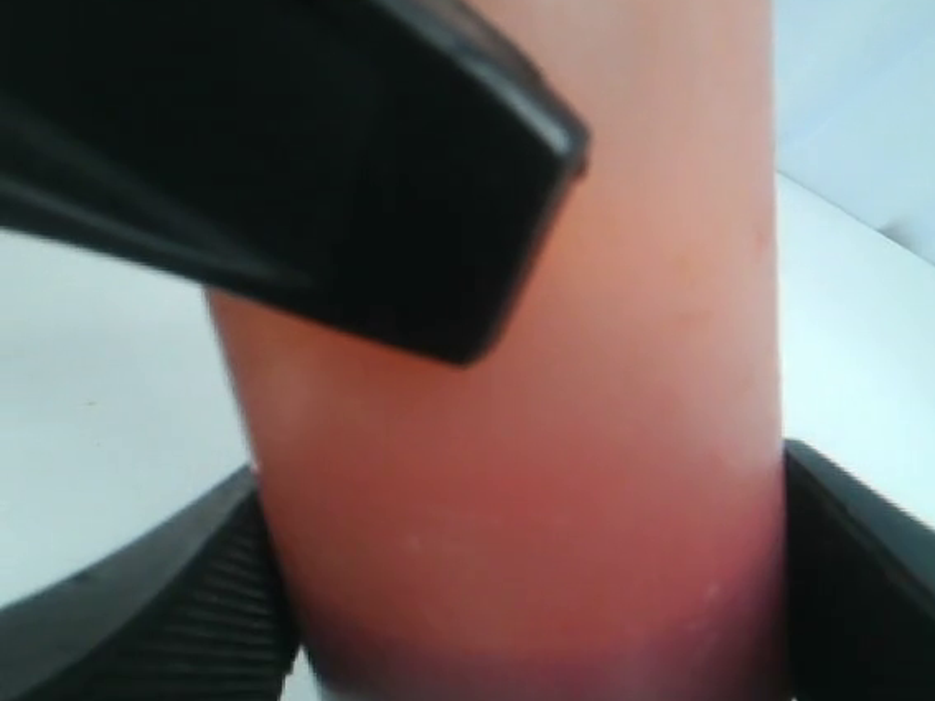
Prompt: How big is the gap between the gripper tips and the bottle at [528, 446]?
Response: 1.9 in

